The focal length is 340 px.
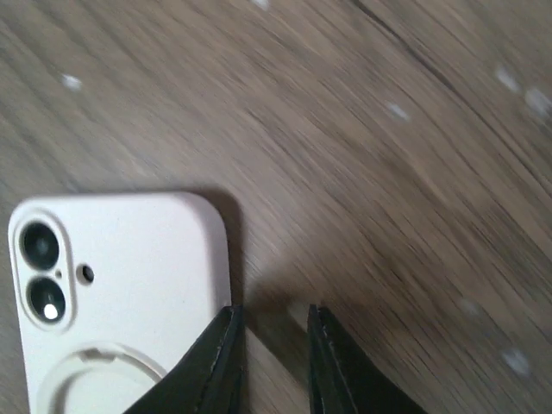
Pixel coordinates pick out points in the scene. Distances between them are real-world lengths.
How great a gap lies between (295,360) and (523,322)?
62 millimetres

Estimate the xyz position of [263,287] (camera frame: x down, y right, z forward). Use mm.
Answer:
(25, -3, 102)

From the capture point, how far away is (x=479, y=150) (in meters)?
0.083

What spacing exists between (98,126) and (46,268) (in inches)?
1.97

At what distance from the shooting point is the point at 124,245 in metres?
0.100

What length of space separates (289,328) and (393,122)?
6.6 cm

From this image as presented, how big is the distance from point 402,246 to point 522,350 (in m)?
0.039

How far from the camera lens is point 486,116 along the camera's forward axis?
82 mm

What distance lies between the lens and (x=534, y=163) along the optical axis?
80 millimetres

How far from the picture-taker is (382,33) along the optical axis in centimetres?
8.6

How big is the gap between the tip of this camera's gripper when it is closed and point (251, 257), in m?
0.022

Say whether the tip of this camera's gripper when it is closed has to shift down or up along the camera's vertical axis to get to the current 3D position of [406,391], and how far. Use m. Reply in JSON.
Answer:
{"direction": "down", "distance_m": 0.018}

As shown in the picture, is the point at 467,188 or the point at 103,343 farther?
the point at 103,343

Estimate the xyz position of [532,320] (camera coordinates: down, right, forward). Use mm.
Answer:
(29, 65, 84)

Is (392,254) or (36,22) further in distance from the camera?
(36,22)

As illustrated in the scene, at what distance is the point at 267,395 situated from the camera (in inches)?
4.17

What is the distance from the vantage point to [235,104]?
99 millimetres

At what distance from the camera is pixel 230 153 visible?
101 mm

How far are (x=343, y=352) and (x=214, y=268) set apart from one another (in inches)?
1.73

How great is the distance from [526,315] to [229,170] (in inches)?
3.46

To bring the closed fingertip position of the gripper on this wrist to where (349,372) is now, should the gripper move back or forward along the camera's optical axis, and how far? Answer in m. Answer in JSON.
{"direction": "back", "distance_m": 0.037}

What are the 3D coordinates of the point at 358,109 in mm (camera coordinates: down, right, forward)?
(-26, 22, 90)

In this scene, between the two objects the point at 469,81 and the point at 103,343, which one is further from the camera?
the point at 103,343

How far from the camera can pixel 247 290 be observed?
0.104 meters

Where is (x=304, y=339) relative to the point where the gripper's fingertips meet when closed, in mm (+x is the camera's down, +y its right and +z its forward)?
(5, 8, 5)
